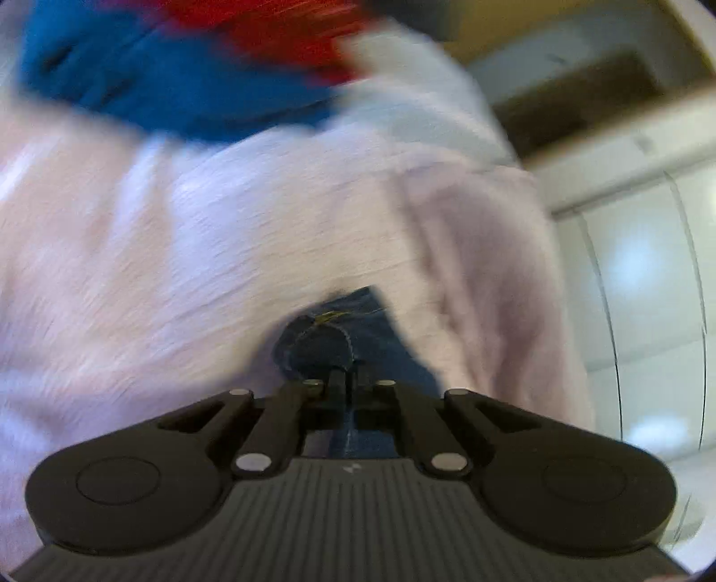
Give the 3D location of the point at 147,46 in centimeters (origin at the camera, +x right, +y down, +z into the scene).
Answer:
(-9.1, -10.8, 9.9)

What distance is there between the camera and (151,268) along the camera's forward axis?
0.135 metres

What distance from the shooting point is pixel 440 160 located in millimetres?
335

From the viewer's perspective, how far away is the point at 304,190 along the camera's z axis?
225mm

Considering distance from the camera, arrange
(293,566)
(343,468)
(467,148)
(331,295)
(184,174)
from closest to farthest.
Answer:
(293,566) → (343,468) → (184,174) → (331,295) → (467,148)

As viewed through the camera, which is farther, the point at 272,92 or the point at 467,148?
the point at 467,148

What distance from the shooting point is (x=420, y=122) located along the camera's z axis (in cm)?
39.3

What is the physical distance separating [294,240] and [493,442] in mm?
170

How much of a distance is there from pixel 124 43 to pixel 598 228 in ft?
6.253

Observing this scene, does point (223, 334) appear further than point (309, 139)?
No

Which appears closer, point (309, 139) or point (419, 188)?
point (309, 139)

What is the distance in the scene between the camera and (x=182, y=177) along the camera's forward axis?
0.159 m

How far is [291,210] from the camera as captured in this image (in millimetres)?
212

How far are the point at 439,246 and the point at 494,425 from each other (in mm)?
255

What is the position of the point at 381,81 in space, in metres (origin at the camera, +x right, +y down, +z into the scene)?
(0.036, -0.259, 0.363)

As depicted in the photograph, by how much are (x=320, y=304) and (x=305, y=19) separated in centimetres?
17.3

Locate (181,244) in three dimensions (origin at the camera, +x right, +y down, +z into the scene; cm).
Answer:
(-8.4, -2.2, 15.0)

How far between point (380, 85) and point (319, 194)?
227 millimetres

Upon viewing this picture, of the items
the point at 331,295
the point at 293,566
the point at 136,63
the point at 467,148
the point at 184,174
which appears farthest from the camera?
the point at 467,148

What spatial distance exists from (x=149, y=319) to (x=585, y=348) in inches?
79.72

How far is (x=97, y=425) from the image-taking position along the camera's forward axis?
0.314 feet

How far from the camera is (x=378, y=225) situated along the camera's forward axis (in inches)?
10.88

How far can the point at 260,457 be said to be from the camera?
0.205ft
